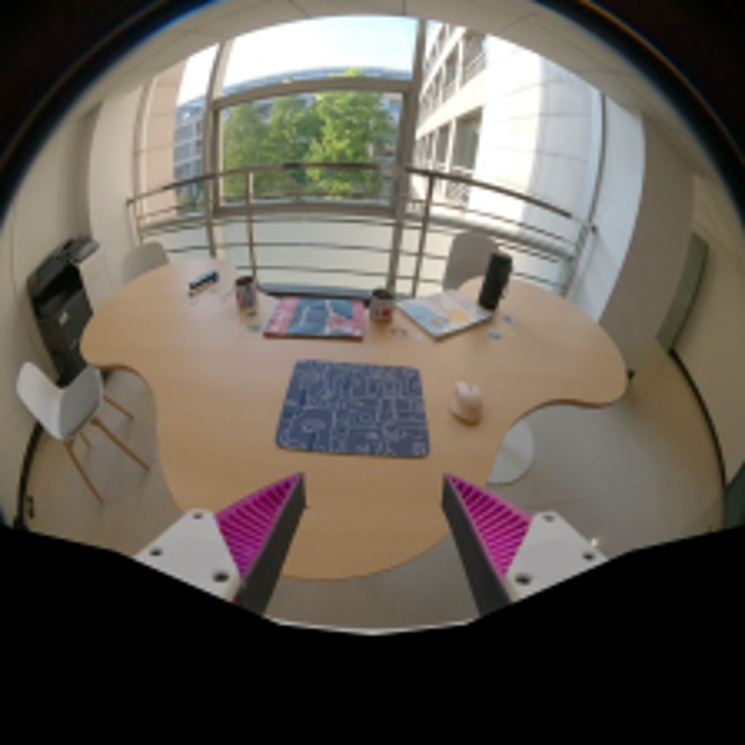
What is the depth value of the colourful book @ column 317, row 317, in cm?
85.3 cm
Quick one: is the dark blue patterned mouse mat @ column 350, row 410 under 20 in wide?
Yes
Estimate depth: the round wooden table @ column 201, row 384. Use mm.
626 mm
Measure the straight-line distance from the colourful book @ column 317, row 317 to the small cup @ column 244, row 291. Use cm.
26.1 cm
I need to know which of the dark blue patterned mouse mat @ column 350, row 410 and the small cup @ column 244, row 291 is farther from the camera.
The small cup
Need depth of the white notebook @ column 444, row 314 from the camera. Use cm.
91.8 cm
